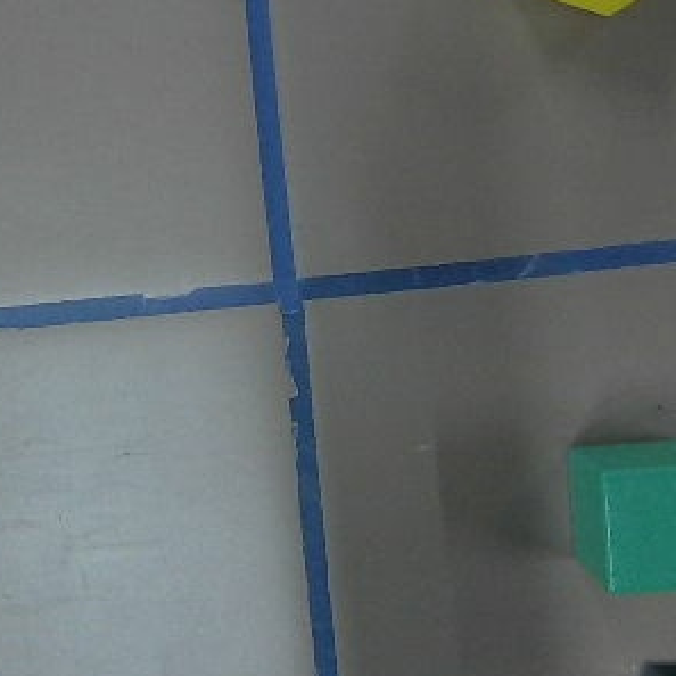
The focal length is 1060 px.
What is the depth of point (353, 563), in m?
0.47
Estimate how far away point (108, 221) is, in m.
0.46
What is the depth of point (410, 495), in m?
0.46
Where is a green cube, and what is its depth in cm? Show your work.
Position in the image: (647, 501)
Edge pixels: (645, 441), (657, 591)
Apparent size = sqrt((657 - 645)**2 + (591 - 441)**2) = 150 px
Physical size ~ 6.2 cm
Distance from the camera = focal length * physical size / apparent size = 1060 * 6.2 / 150 = 43.8 cm
